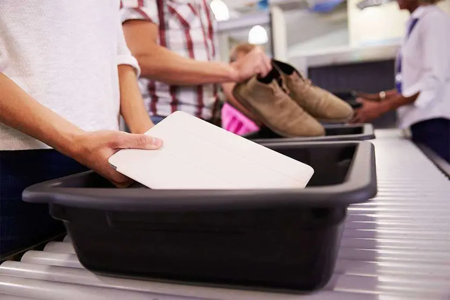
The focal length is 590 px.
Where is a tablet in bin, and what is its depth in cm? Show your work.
Location: (207, 159)
Edge pixels: (115, 153), (312, 171)
Size in the image = sqrt((312 - 115)^2 + (171 - 153)^2) = 198 px
Actual size ≈ 27.0 cm
Depth = focal length * actual size / size in the image = 590 * 27.0 / 198 = 80.5 cm
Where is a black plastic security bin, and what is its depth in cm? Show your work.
Location: (219, 222)
Edge pixels: (26, 200), (375, 192)
Size in the image = sqrt((375 - 26)^2 + (200 - 192)^2) = 349 px
Actual size ≈ 43.0 cm
Depth = focal length * actual size / size in the image = 590 * 43.0 / 349 = 72.7 cm
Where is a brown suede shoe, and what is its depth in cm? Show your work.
Location: (276, 107)
Edge pixels: (240, 83), (320, 135)
Size in the image = sqrt((320 - 240)^2 + (135 - 83)^2) = 95 px
Actual size ≈ 23.8 cm
Depth = focal length * actual size / size in the image = 590 * 23.8 / 95 = 147.8 cm
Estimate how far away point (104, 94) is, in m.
1.04
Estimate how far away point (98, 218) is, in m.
0.76
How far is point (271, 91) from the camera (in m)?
1.41
